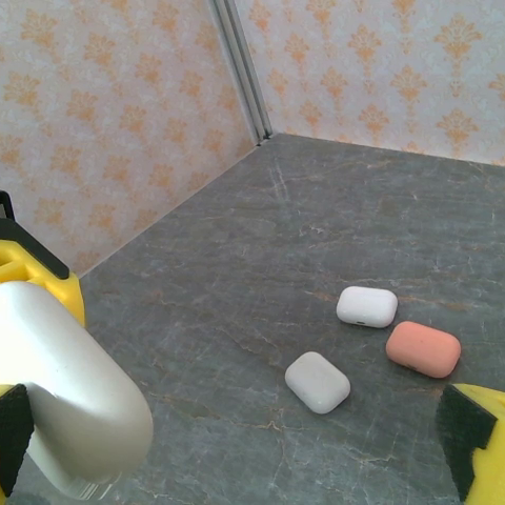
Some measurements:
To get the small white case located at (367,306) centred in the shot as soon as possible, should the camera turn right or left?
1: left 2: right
2

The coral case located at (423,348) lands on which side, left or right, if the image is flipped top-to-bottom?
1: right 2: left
1

